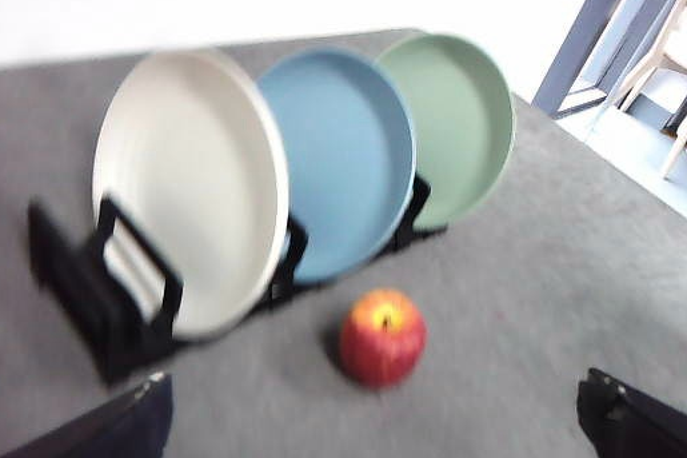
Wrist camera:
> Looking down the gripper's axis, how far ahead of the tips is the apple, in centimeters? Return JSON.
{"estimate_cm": 30.5}
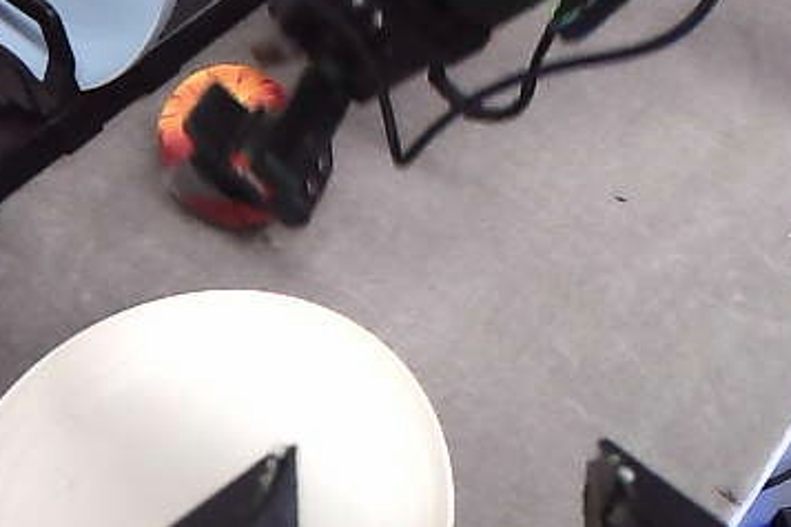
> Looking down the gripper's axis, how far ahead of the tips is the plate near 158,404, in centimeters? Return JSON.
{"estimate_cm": 28.0}
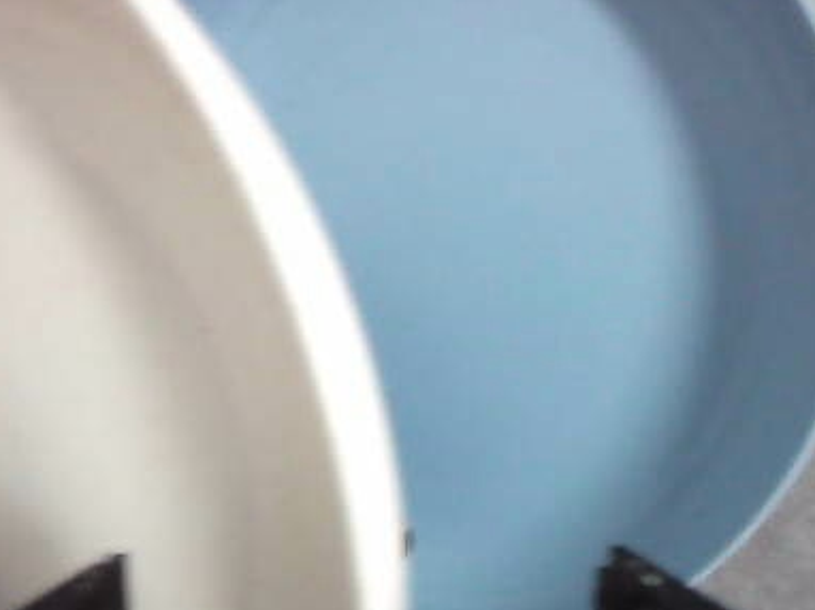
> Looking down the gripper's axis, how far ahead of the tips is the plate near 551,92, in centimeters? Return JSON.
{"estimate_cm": 13.0}
